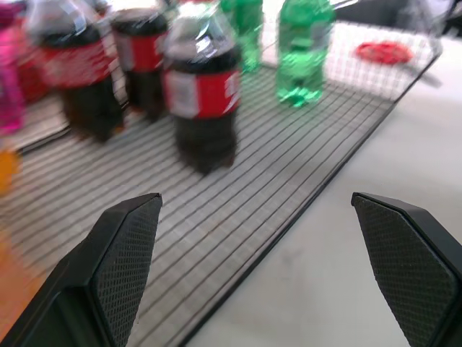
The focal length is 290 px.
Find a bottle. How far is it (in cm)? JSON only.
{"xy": [305, 19], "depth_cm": 29.3}
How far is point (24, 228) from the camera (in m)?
0.22
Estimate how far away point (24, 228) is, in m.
0.22
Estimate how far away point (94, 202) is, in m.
0.24
